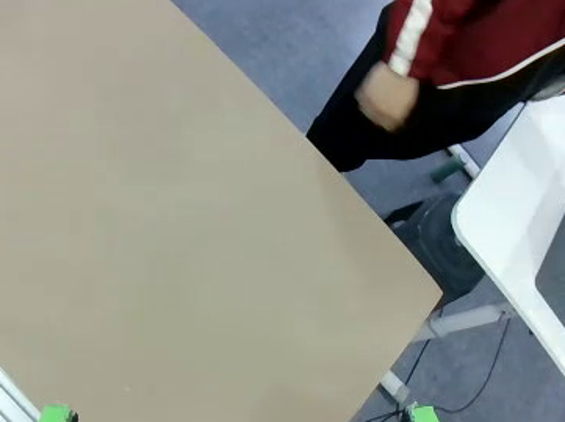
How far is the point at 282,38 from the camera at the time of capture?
218.9 centimetres

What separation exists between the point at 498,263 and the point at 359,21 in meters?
1.644

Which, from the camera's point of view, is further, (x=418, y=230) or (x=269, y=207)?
(x=418, y=230)

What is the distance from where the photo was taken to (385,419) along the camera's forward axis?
1.834m

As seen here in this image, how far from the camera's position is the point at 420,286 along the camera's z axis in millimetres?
949

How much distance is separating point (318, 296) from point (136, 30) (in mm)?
526

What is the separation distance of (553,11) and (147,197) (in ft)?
2.138

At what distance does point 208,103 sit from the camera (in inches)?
35.47

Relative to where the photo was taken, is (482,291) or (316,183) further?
(482,291)

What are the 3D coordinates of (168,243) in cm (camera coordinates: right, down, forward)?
(-16.2, 4.5, 79.5)

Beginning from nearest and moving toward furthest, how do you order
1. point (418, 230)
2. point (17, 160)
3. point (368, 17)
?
point (17, 160), point (418, 230), point (368, 17)

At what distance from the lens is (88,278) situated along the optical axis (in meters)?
0.732

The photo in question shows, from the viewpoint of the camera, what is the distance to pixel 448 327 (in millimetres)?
1421

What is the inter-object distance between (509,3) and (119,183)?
24.58 inches

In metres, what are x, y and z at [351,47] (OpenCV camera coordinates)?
(0.297, -0.689, 2.323)

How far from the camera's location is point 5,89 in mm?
773

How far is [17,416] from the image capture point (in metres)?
0.751

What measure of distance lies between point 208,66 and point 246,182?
0.703ft

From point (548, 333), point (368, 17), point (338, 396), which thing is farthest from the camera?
point (368, 17)

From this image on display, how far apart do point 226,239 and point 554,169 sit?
84.0cm

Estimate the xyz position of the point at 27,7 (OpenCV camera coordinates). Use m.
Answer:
(-0.410, -0.349, 0.834)

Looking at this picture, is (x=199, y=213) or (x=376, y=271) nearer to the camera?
(x=199, y=213)

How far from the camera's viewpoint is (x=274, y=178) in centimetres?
90.3
